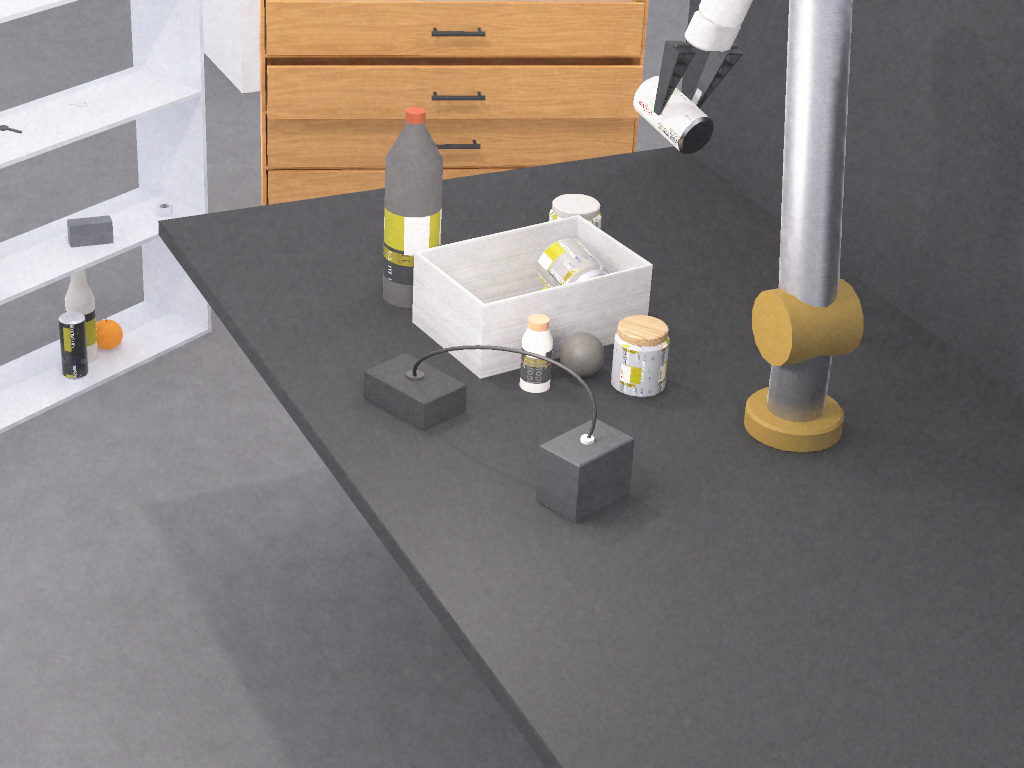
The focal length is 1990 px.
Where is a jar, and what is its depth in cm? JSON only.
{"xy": [640, 356], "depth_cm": 284.4}
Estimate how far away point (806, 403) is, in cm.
276.2
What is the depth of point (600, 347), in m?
2.902
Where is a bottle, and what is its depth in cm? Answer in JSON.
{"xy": [541, 344], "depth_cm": 284.5}
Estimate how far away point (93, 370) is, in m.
4.115
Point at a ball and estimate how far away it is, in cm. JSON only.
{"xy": [582, 353], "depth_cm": 288.7}
